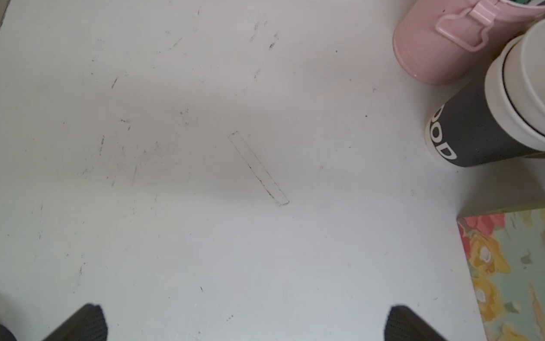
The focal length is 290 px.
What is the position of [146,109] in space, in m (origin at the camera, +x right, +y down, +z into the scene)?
(-0.137, -0.063, 0.301)

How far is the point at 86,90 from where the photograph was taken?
0.976ft

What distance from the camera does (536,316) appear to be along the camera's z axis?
0.245 metres

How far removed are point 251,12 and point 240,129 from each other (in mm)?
142

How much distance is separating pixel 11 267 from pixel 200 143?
208 millimetres

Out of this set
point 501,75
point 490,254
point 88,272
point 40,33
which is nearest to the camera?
point 501,75

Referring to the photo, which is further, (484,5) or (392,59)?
(392,59)

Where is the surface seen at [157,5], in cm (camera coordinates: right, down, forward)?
(-13.9, -18.6, 32.9)

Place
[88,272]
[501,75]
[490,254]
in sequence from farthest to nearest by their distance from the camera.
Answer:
[490,254] → [88,272] → [501,75]

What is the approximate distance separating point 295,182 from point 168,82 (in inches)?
6.83

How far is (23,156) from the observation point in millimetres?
275

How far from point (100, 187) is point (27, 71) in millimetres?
156

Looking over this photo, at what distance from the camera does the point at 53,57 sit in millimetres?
301

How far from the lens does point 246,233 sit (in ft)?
0.944

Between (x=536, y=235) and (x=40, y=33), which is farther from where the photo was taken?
(x=40, y=33)

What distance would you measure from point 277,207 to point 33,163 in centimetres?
25.3

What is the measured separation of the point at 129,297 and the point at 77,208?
0.096m

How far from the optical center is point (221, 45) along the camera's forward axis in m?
0.328

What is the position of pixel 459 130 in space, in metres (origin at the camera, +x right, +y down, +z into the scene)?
(0.169, -0.036, 0.281)

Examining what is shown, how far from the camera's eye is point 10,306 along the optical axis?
247 mm

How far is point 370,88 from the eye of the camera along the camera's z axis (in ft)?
1.113

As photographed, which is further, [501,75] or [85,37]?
[85,37]

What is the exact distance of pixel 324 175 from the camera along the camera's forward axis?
31.0 cm
